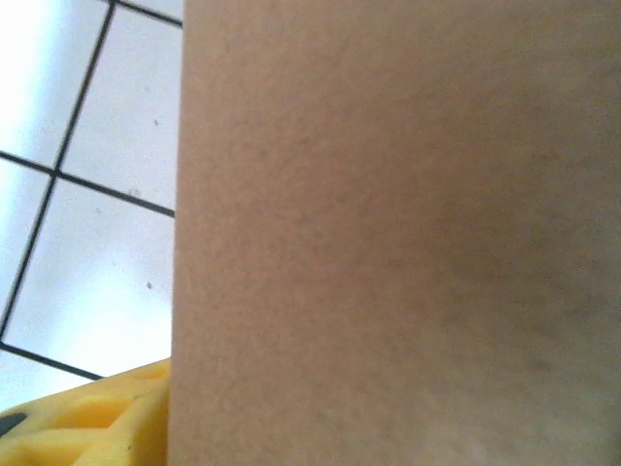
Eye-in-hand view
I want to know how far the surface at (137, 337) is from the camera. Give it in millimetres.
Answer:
211 millimetres.
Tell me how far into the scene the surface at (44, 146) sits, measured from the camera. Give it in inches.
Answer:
8.2 inches.
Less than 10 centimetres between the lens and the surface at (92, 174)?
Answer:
No.
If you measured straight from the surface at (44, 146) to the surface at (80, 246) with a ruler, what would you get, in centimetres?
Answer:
5.8 centimetres.
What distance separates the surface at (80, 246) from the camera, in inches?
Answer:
8.3 inches.
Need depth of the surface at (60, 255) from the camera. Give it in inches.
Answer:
8.2 inches.
